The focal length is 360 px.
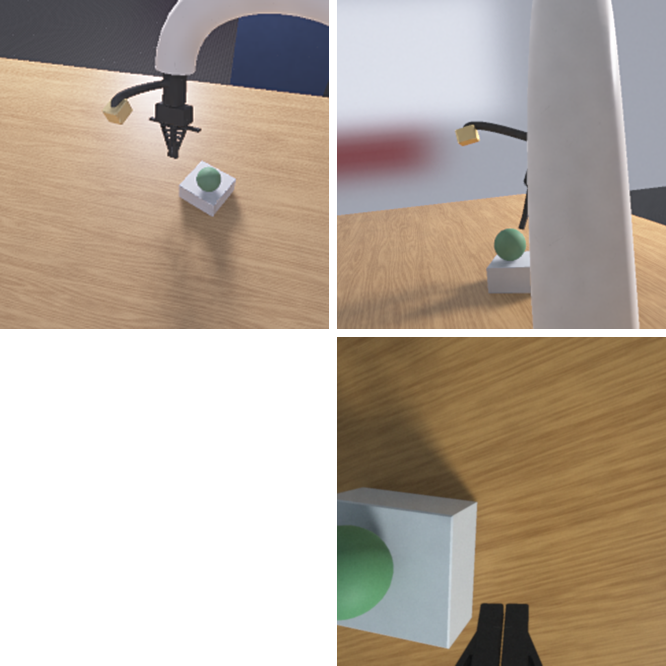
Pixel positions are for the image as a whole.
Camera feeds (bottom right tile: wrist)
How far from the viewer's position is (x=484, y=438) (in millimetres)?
197

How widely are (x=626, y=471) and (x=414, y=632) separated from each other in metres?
0.14

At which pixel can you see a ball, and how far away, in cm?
(340, 573), 15.1 cm

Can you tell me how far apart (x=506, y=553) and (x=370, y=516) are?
0.07 metres

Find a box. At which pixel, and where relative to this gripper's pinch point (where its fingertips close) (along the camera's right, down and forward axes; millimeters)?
(420, 559), offset (-42, -15, 35)

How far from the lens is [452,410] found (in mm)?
199

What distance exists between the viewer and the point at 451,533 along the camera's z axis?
0.577 feet

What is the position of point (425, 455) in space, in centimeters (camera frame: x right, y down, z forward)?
(-4.3, -2.6, 20.9)

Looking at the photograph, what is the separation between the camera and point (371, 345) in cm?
20.5

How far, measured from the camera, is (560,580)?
20.0 centimetres

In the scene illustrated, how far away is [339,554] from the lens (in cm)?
15.3

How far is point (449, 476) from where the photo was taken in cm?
20.7

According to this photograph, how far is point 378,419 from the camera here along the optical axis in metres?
0.21

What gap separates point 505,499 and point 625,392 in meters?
0.08

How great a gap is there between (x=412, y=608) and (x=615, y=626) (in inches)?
4.37

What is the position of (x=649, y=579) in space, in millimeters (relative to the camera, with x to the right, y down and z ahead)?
(79, 42, 186)
